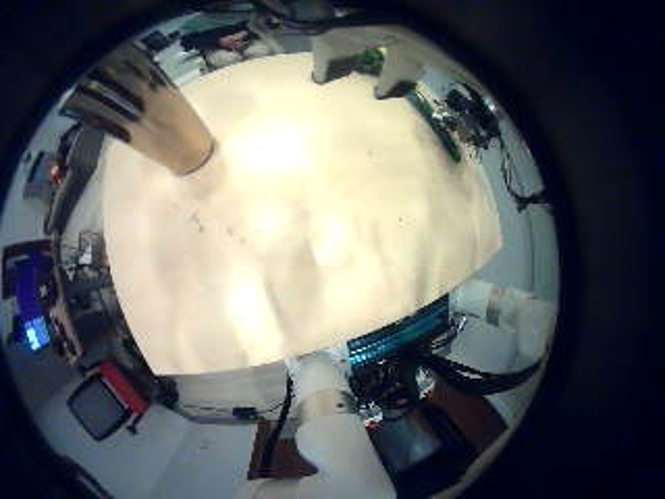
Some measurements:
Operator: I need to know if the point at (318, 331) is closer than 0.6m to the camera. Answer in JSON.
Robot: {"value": true}
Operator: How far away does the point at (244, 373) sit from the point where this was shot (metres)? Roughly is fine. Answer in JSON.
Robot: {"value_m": 1.10}
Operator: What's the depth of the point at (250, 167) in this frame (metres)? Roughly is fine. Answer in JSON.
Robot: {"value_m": 0.22}
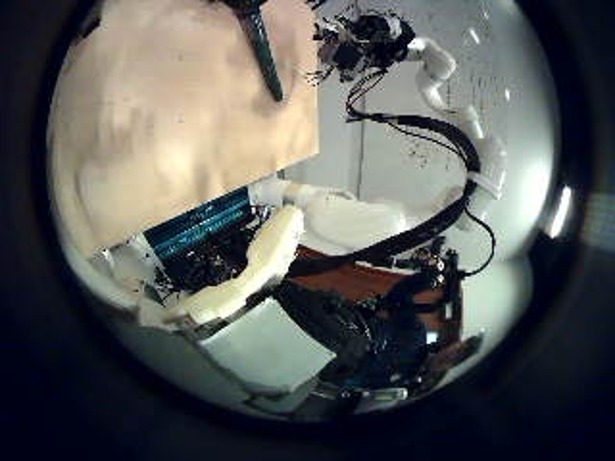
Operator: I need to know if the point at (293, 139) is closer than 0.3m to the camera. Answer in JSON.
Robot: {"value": false}
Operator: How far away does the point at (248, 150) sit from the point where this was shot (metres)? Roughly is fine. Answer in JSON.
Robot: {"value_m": 0.39}
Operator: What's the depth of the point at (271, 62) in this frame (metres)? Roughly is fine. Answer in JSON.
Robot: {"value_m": 0.36}
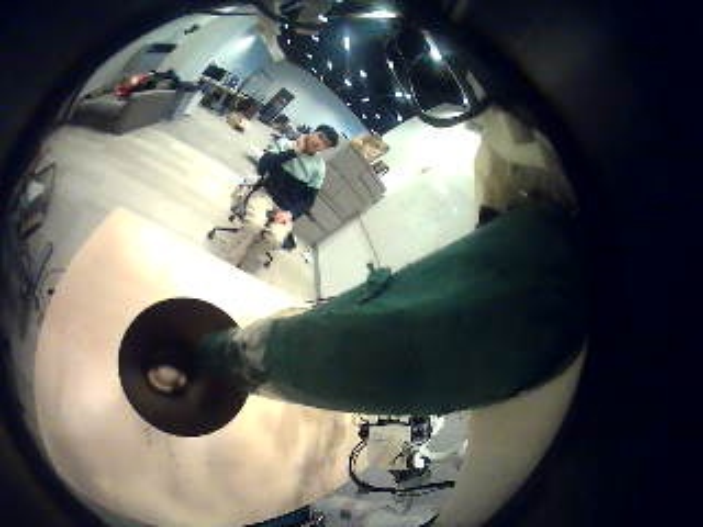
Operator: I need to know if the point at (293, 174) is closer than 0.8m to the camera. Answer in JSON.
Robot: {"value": false}
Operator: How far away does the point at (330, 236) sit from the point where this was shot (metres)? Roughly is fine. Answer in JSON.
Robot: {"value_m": 2.42}
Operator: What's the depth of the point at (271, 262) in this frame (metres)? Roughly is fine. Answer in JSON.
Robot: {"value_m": 1.72}
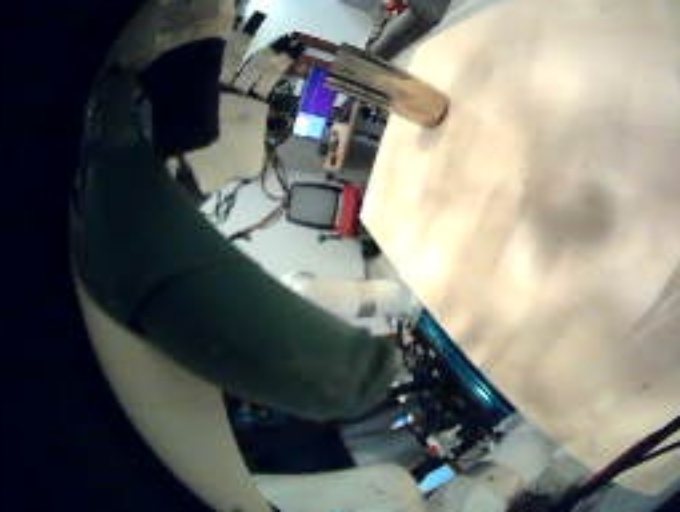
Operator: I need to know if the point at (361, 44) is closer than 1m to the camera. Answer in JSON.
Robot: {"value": false}
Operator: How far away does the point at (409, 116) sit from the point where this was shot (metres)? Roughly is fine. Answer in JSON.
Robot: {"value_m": 0.37}
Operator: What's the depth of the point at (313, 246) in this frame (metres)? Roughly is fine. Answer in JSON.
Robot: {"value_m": 2.54}
